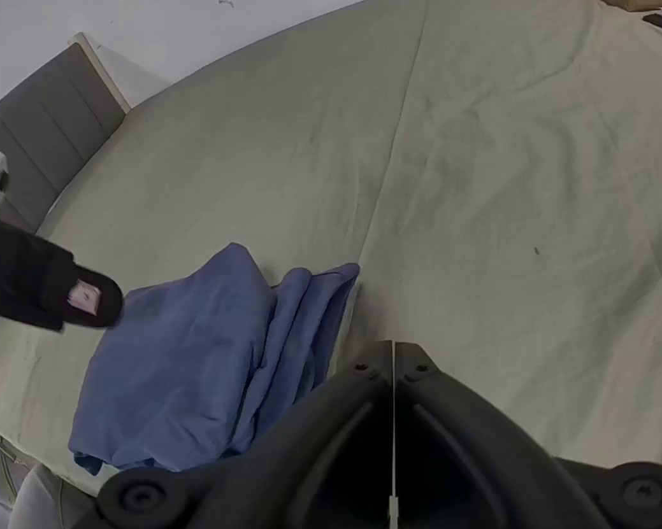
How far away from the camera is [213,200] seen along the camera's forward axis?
44.7 centimetres

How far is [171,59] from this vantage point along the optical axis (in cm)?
108.2

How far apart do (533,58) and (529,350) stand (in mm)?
384

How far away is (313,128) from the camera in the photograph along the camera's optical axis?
455mm

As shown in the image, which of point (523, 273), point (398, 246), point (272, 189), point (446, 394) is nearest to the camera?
point (446, 394)

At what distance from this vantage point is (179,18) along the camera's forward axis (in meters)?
0.963

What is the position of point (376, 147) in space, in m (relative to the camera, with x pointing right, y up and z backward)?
(0.048, 0.126, -0.373)

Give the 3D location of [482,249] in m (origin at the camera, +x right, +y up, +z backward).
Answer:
(0.110, 0.008, -0.249)

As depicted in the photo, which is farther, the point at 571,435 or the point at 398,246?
the point at 398,246

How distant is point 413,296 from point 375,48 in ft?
1.664

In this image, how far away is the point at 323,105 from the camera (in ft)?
1.593

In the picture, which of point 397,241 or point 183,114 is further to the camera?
point 183,114

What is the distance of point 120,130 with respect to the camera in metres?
1.034

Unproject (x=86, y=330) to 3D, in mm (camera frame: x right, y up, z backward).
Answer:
(-314, -98, -405)

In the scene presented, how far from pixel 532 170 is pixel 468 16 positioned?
45.2 cm

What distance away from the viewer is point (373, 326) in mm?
254

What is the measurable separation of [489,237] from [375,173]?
140 mm

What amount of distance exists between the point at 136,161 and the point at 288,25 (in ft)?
2.156

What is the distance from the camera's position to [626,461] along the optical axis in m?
0.136

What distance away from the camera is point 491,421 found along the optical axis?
0.225ft

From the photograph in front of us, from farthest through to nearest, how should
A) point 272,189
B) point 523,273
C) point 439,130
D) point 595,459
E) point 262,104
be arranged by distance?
point 262,104 → point 272,189 → point 439,130 → point 523,273 → point 595,459

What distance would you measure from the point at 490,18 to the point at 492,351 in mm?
576

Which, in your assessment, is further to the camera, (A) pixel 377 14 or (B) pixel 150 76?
(B) pixel 150 76
